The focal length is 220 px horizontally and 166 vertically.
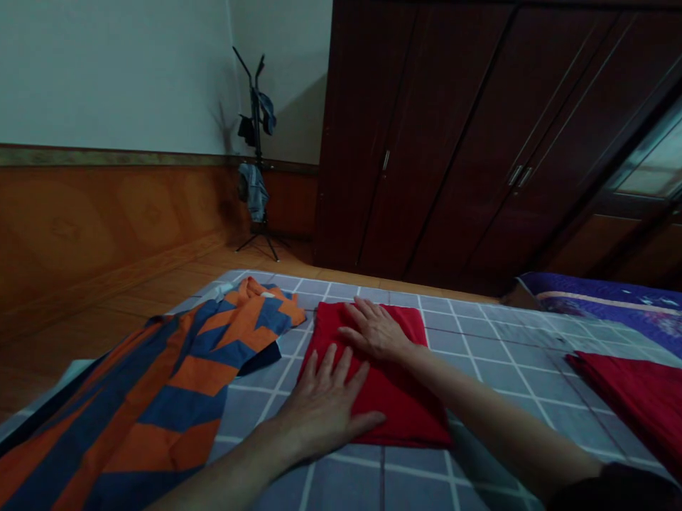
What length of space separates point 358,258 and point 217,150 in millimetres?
1444

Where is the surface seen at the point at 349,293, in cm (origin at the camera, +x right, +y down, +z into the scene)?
(2.2, 12.1, 53.0)

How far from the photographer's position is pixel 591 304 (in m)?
0.845

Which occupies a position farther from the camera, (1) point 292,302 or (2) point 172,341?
(1) point 292,302

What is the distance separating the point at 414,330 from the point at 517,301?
92.8 cm

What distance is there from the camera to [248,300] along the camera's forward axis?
16.39 inches

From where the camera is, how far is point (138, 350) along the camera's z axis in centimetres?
34.4

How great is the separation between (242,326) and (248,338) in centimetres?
2.6

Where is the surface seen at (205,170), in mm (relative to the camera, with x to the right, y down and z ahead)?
(-951, -794, 1621)

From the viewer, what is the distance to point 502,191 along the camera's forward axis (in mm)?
1160

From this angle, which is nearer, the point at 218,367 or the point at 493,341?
the point at 218,367

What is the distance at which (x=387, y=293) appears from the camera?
0.536 m

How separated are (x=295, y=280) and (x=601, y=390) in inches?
23.78

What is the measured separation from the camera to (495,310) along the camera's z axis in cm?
50.2

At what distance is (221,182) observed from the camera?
1810 millimetres

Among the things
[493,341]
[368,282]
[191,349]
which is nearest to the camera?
[191,349]

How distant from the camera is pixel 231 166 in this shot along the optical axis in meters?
1.864

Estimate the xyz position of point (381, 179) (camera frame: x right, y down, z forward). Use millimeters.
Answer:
(248, -603, 1296)

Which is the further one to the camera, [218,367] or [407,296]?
[407,296]

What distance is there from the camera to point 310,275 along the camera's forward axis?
66.13 inches

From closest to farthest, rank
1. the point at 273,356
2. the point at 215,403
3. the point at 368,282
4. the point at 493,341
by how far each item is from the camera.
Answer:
the point at 215,403, the point at 273,356, the point at 493,341, the point at 368,282

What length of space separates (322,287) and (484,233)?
123.1 centimetres

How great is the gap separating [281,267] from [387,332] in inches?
59.69
